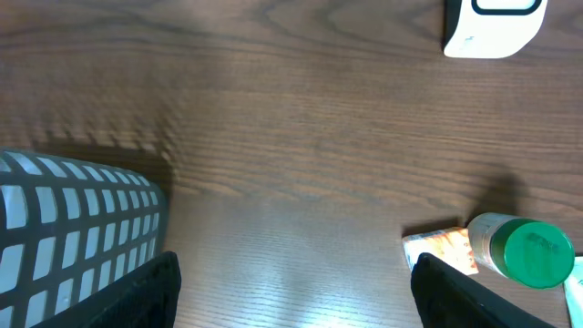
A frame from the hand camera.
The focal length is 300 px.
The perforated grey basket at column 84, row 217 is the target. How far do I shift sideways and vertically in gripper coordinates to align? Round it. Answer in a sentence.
In the gripper's own frame, pointing the fingers straight at the perforated grey basket at column 84, row 217 calls for a shift of 16cm left and 6cm down.
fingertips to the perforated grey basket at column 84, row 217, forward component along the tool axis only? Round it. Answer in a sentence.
The fingertips would draw even with the perforated grey basket at column 84, row 217 after a forward move of 11cm.
